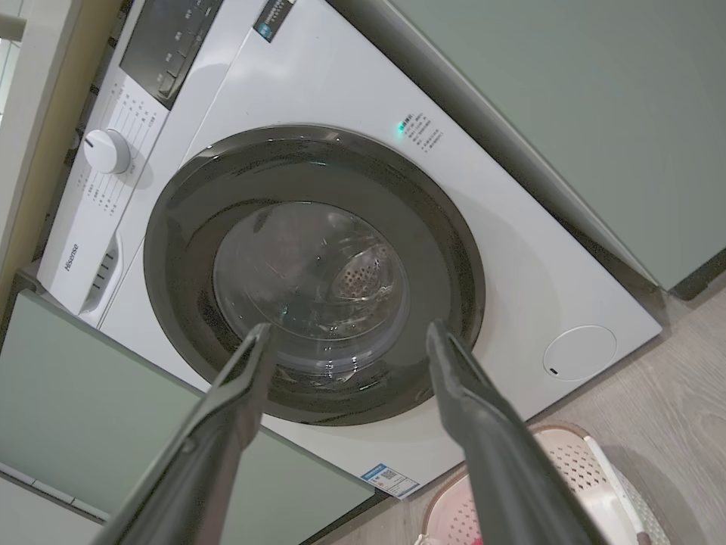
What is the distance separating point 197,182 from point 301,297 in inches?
9.12

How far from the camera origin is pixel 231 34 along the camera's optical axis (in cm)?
40.3

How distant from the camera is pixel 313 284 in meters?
0.575

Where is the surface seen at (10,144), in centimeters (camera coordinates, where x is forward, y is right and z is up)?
(44.8, -46.1, 16.8)

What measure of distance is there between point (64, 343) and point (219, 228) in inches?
15.06

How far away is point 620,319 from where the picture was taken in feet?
1.853

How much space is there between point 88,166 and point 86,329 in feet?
0.925

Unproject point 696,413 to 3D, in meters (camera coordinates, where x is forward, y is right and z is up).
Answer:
(0.495, 0.450, -0.190)

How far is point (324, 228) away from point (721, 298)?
2.002 feet

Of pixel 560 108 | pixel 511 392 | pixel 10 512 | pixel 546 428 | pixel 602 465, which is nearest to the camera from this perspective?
pixel 602 465

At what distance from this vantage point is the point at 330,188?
17.86 inches

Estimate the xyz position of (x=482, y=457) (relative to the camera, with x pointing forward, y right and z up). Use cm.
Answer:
(6.6, 2.1, -3.3)

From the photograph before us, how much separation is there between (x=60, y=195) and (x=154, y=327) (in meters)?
0.238

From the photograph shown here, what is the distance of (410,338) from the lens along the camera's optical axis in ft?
1.836

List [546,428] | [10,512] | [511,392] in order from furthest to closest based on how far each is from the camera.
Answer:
[10,512] → [511,392] → [546,428]

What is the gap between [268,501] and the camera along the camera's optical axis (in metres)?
0.817

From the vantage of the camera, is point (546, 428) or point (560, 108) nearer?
point (560, 108)

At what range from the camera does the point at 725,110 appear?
0.436m

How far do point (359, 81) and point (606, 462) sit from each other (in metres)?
0.497

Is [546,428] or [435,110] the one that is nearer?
[435,110]

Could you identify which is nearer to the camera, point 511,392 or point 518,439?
point 518,439

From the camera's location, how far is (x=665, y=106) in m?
0.434

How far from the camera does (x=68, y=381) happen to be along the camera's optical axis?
0.649 m
